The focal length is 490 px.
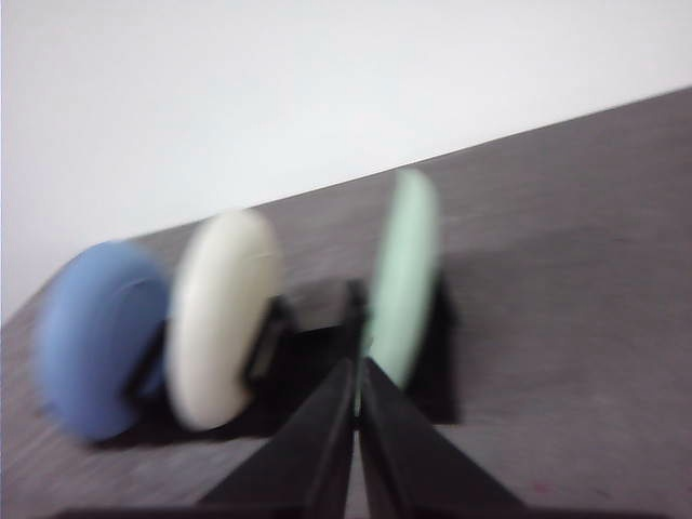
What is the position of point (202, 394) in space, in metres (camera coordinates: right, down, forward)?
(-0.119, 0.106, 0.383)

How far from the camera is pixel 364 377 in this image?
113mm

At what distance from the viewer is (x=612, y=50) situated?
2.069 ft

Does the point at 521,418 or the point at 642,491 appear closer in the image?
the point at 642,491

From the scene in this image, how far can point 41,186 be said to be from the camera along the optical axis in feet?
3.039

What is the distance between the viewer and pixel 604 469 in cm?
30.9

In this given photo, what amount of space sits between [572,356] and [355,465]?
18.9 cm

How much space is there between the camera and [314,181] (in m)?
0.829

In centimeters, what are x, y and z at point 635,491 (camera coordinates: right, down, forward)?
(16.7, 13.9, 29.3)

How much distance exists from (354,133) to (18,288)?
2.883ft

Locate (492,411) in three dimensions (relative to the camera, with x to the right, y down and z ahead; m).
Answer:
(0.104, 0.116, 0.371)

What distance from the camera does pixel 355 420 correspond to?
10.9 cm

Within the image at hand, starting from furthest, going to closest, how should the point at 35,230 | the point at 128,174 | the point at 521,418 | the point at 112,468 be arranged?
the point at 35,230, the point at 128,174, the point at 112,468, the point at 521,418

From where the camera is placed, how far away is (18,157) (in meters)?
0.892

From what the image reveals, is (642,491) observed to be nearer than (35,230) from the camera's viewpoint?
Yes

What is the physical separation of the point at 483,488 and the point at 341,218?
64.4 cm

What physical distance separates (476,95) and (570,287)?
366 mm

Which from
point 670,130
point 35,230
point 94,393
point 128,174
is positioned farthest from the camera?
point 35,230

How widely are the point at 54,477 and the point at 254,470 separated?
0.546 meters

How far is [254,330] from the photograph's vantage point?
0.461 m

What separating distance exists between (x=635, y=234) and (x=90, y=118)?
82.1 cm

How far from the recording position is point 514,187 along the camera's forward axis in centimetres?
59.6
